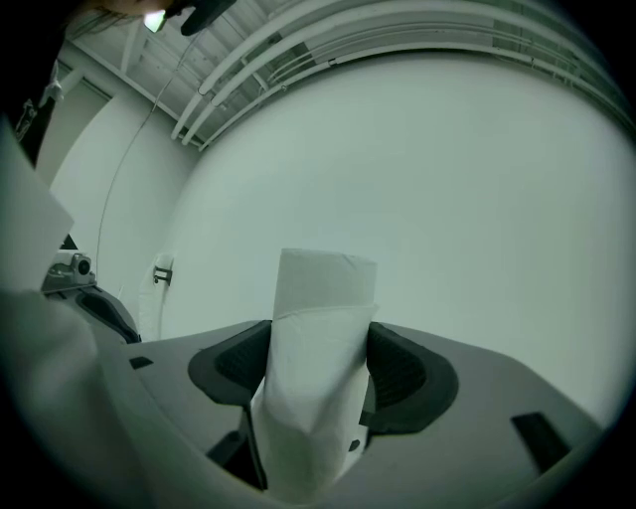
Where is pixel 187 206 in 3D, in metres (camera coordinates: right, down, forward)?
(-1.051, -0.355, 0.949)

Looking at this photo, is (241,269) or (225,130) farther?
(225,130)

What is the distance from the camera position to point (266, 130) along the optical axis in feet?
2.13

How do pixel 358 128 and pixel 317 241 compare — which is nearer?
pixel 317 241

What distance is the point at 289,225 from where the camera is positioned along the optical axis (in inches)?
13.80

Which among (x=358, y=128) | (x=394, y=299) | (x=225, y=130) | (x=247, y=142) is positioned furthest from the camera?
(x=225, y=130)

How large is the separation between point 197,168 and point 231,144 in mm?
897

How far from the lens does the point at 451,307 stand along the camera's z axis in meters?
0.17

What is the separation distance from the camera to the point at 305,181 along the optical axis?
374 mm

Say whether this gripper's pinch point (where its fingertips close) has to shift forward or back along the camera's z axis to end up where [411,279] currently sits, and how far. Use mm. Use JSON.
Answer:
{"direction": "forward", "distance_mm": 101}

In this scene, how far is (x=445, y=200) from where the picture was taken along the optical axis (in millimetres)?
212

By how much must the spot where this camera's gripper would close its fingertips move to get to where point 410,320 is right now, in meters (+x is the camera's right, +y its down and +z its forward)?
(0.143, 0.050, 0.083)

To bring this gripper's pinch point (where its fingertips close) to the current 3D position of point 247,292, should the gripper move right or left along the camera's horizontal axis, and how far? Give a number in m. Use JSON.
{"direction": "left", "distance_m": 0.170}

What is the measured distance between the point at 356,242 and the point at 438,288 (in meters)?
0.15

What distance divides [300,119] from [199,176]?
1180 mm

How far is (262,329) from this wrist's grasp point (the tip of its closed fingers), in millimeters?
41

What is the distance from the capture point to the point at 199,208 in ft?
2.44

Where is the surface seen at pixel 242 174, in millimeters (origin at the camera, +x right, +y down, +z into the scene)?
(-331, -333, 575)

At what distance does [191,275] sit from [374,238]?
732 millimetres

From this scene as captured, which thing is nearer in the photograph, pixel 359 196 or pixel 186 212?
pixel 359 196

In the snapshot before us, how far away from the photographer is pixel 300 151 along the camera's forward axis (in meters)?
0.43

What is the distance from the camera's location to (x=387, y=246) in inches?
9.43

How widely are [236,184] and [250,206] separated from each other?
0.759 ft

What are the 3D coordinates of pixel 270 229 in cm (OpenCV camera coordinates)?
(-12.4, -5.6, 37.6)

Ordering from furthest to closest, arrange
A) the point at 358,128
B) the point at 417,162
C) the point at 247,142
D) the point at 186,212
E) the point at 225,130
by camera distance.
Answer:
the point at 225,130, the point at 186,212, the point at 247,142, the point at 358,128, the point at 417,162

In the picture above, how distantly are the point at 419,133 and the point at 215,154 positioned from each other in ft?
5.11

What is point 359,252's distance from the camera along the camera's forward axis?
258 millimetres
